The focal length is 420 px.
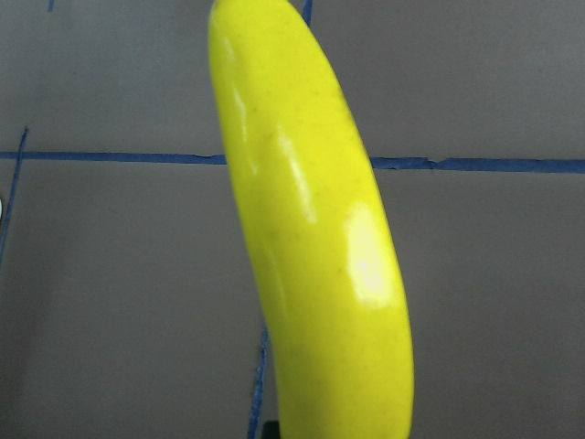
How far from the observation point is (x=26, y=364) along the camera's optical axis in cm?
50.0

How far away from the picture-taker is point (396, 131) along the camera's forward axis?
0.361 m

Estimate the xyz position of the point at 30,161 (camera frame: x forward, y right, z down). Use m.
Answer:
(0.553, -0.345, -0.074)

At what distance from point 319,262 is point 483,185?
25.8 centimetres

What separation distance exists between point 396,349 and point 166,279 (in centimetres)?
35.9

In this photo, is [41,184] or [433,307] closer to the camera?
[433,307]

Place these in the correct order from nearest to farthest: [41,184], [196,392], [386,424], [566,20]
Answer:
[386,424]
[566,20]
[196,392]
[41,184]

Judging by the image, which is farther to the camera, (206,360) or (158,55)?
(158,55)

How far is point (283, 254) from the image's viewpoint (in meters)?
0.118

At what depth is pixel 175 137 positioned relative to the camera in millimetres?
458

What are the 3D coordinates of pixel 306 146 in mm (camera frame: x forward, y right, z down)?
(120, 4, -20)

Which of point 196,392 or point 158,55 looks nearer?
point 196,392

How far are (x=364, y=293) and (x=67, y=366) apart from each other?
0.475 m

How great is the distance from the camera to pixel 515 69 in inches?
12.99

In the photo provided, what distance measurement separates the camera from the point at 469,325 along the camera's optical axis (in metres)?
0.317

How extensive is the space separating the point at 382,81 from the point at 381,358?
1.017 ft

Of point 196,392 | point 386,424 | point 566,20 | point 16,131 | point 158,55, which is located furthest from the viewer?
point 16,131

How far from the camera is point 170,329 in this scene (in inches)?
16.69

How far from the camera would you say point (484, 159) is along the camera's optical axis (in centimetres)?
32.9

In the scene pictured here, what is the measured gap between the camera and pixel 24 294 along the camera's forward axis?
520mm

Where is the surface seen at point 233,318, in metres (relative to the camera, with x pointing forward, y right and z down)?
(0.397, -0.056, 0.095)

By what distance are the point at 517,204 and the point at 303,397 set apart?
26.5 cm

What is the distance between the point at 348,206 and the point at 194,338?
1.106 feet
